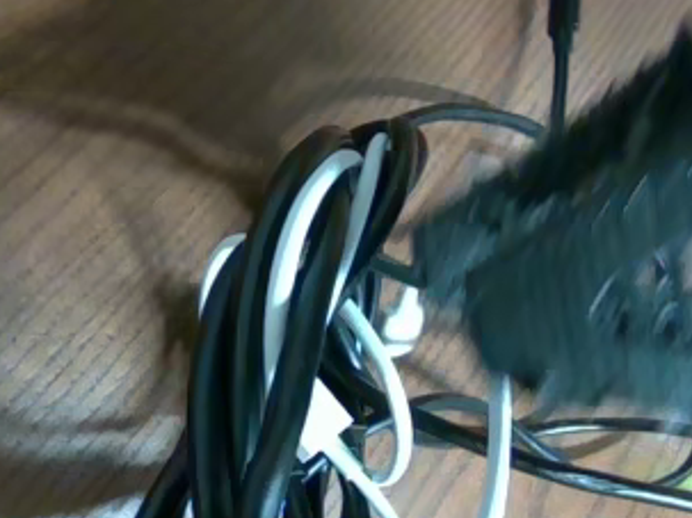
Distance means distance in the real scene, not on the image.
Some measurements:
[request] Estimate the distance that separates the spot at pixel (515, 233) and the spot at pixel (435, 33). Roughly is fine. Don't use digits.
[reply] fifteen centimetres
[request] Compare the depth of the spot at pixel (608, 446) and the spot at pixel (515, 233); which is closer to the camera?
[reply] the spot at pixel (515, 233)
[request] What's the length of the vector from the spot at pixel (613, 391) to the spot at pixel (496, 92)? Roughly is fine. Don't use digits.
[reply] eighteen centimetres
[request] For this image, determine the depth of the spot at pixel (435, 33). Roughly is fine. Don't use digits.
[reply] twenty-three centimetres
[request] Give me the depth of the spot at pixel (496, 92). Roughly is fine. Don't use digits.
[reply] twenty-five centimetres
